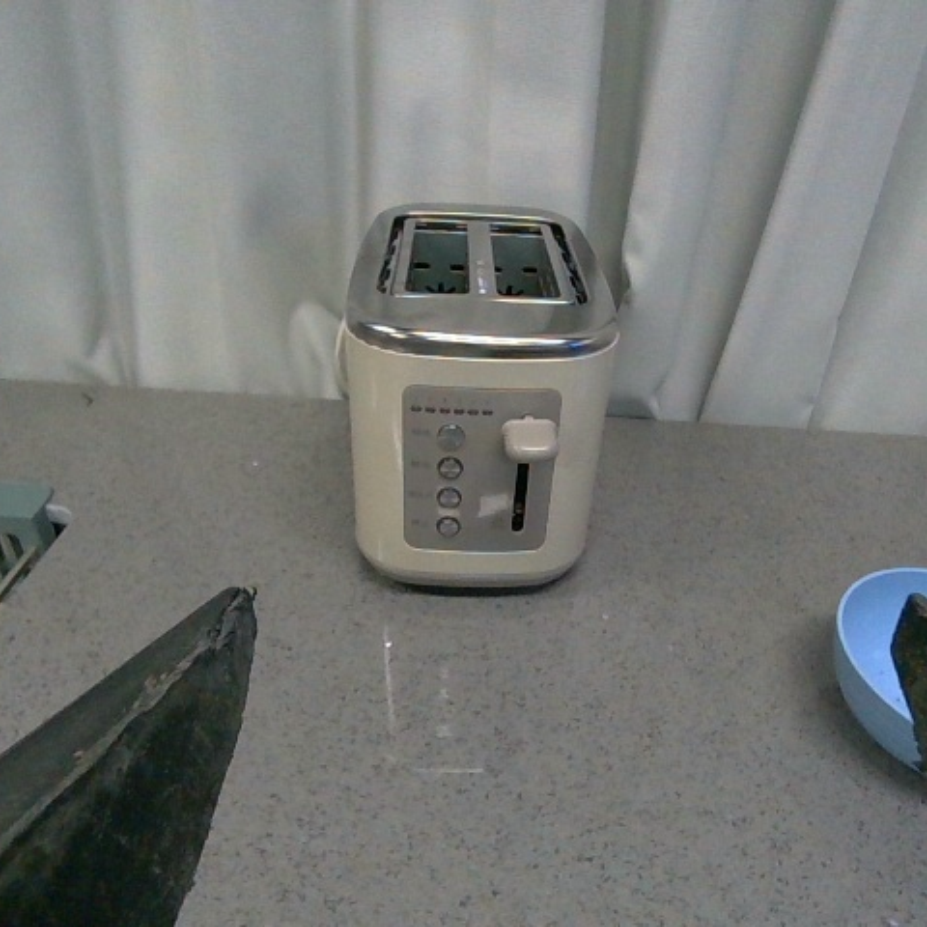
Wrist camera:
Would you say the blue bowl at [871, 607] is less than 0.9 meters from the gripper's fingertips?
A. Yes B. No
A. Yes
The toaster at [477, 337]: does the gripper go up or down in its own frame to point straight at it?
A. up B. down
B. down
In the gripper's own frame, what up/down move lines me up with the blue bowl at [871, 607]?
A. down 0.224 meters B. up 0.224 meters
A. down 0.224 meters
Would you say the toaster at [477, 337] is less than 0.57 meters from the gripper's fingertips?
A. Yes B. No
A. Yes
